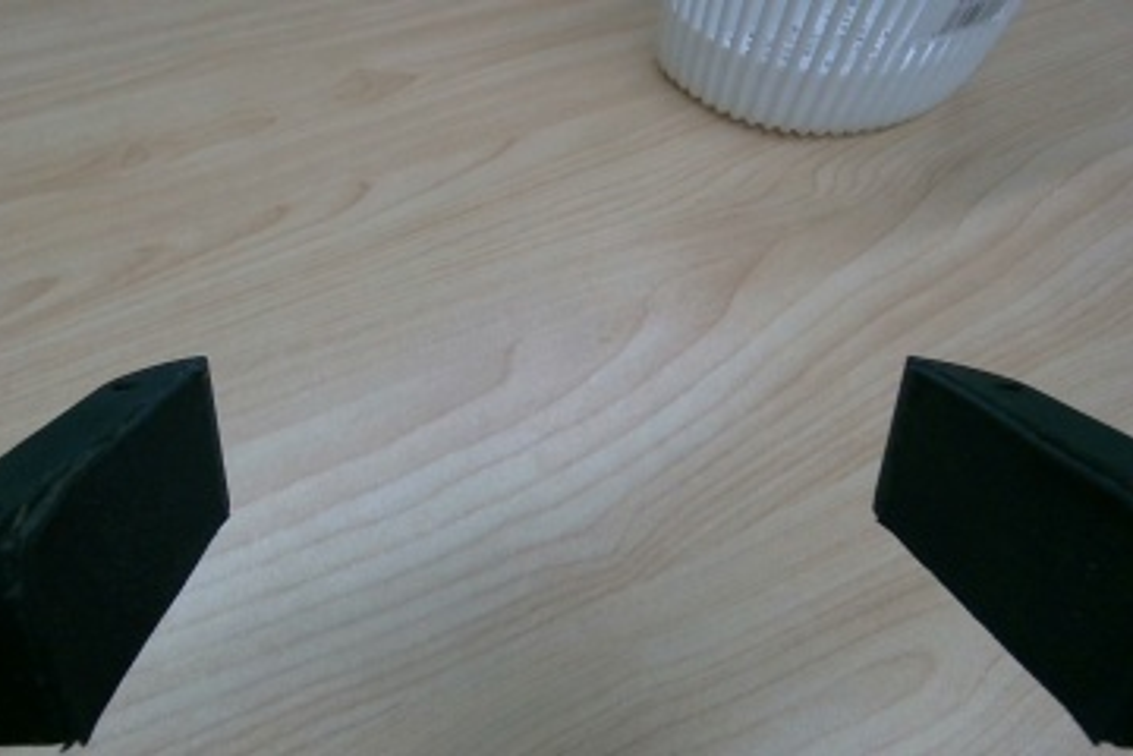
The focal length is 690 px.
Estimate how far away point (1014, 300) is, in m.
0.236
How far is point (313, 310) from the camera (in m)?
0.231
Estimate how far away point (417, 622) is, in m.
0.172
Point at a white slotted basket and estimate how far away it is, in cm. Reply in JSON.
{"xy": [810, 67], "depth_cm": 26.0}
